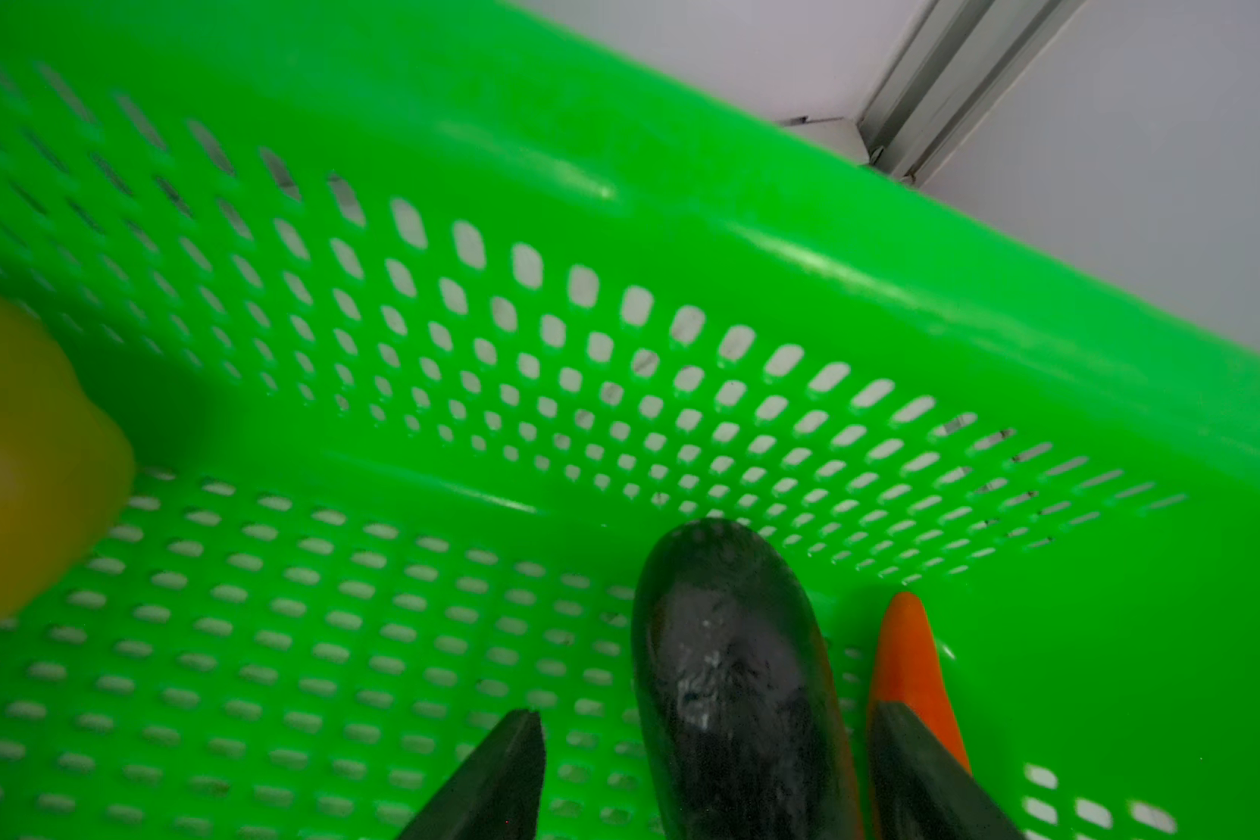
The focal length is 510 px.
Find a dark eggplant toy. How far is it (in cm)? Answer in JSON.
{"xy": [748, 755], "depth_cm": 9.4}
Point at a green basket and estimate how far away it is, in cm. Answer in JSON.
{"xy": [471, 310], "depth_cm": 8.1}
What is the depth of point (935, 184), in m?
0.23
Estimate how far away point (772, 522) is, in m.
0.12
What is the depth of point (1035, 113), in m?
0.19
